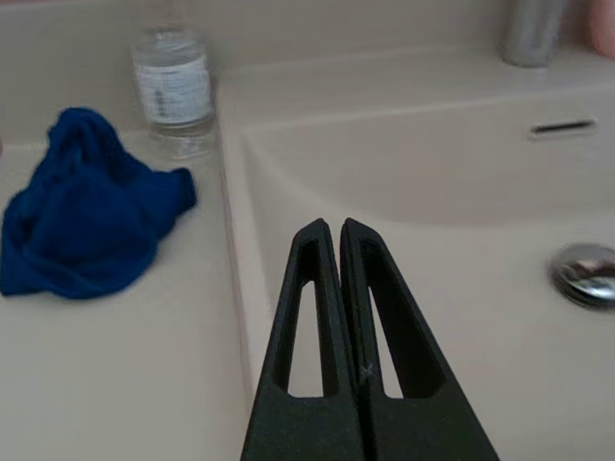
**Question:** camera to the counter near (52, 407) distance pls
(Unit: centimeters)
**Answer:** 30.1 cm

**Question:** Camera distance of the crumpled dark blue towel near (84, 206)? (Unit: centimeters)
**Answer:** 36.0 cm

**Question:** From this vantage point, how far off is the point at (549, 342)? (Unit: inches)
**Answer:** 16.4 in

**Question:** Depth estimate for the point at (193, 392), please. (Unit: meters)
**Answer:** 0.308 m

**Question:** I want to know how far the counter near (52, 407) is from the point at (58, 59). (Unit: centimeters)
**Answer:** 33.1 cm

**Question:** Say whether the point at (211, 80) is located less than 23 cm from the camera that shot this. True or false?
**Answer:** false

